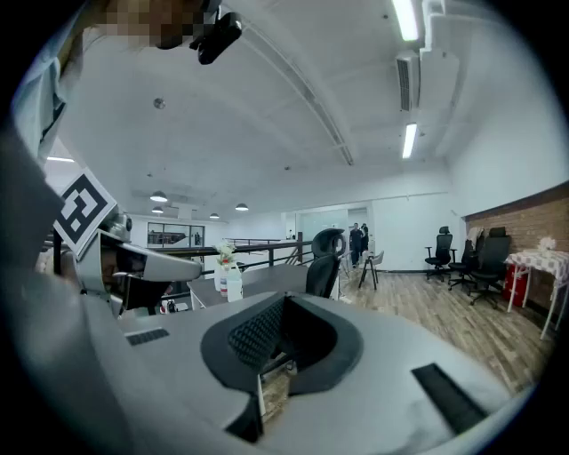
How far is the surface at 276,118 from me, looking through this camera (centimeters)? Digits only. 224.0
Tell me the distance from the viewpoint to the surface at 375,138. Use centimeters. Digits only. 248.7
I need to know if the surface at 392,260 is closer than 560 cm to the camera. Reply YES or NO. YES.
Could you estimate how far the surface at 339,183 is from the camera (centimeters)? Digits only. 386.7
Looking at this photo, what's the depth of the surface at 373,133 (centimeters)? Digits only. 236.9
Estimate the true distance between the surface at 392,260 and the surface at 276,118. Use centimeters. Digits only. 438.2
